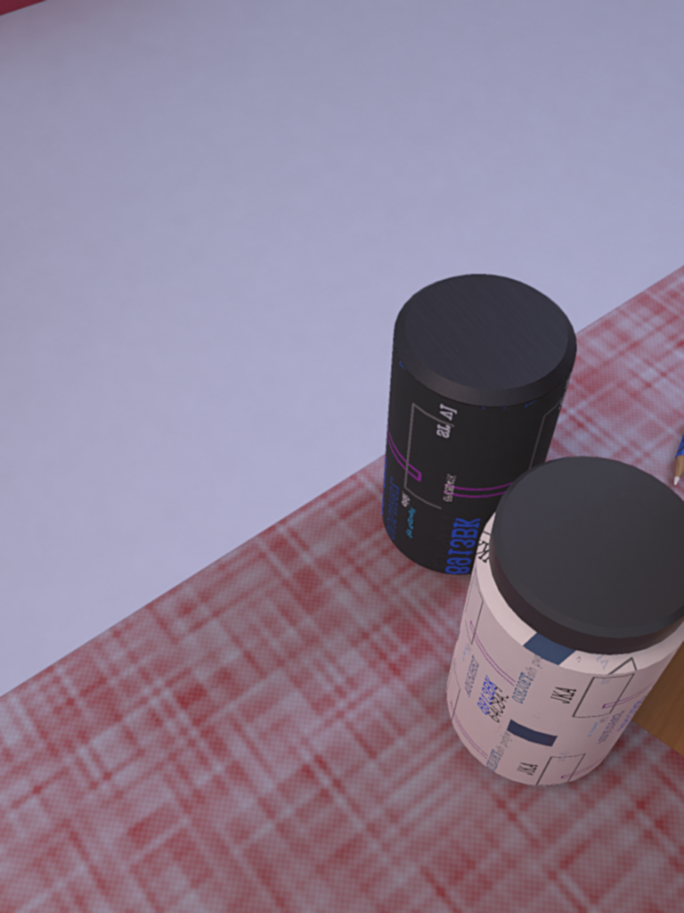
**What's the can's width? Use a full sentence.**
The can is approximately 63 millimeters in width.

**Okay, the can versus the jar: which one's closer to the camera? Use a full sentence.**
Out of the can and the jar, closest to the camera is the jar.

